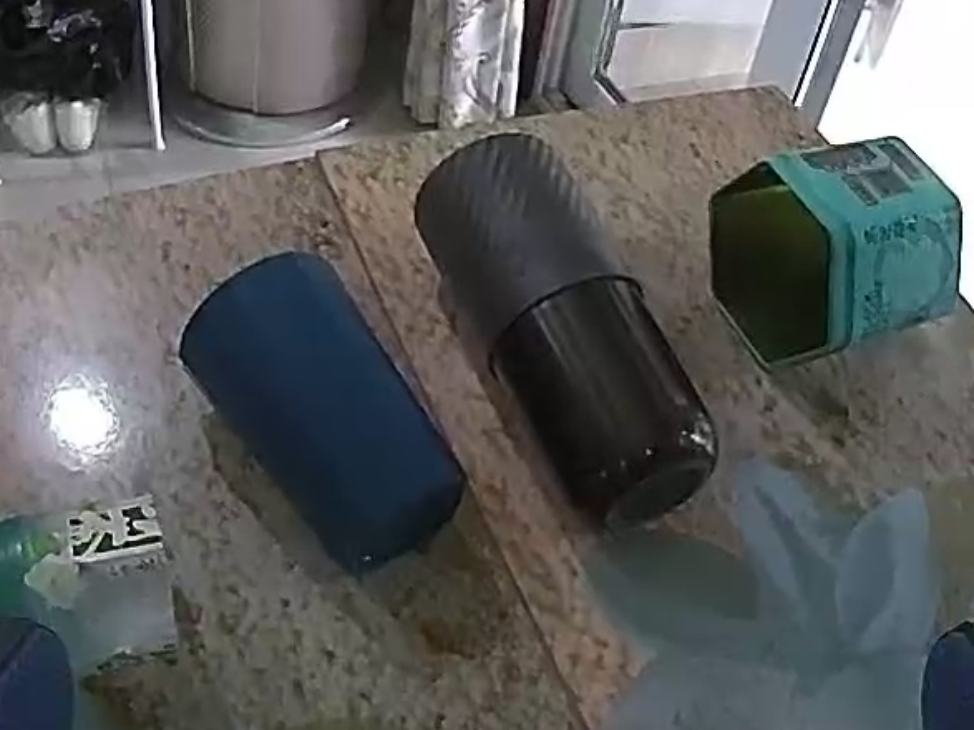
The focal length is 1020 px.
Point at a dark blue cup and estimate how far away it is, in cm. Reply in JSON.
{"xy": [281, 345], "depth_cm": 38.5}
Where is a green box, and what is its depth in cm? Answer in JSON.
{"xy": [833, 248], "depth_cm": 43.5}
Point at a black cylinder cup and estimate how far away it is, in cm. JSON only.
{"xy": [538, 286], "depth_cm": 42.3}
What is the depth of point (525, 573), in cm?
41.1
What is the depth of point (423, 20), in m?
1.677
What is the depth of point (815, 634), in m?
0.409
